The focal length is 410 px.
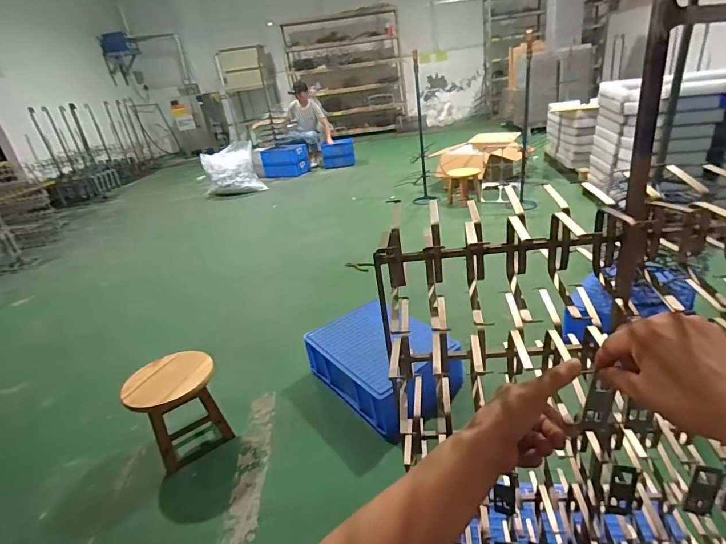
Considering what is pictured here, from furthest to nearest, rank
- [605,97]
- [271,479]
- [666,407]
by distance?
[605,97]
[271,479]
[666,407]

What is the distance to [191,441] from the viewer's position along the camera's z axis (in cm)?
136.6

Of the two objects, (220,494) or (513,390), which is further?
(220,494)

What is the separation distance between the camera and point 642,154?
34.1 centimetres

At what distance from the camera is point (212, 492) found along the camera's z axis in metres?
1.279

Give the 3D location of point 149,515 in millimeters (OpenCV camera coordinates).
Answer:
(-568, 658, 1150)

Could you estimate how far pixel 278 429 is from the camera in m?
1.257

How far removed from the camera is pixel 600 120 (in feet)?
7.845

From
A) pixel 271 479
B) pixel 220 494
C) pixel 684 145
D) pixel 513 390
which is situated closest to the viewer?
pixel 513 390

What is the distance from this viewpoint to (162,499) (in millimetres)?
1170

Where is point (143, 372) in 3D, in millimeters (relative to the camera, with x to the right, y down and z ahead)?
(-638, 296, 1257)

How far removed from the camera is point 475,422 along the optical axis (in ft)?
1.171

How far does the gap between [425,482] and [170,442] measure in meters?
1.211

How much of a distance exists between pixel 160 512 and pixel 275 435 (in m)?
0.344

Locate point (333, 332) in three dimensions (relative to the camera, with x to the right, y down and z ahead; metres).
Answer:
(-0.094, 0.209, 1.420)

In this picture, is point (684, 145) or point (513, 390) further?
point (684, 145)

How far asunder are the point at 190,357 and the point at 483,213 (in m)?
2.092

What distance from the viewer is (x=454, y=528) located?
31.4 centimetres

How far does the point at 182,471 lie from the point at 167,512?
0.102 metres

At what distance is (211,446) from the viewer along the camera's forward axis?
131.3 centimetres

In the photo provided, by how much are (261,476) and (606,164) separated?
2.460 meters

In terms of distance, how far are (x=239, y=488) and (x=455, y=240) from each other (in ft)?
6.305

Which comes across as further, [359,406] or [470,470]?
[359,406]
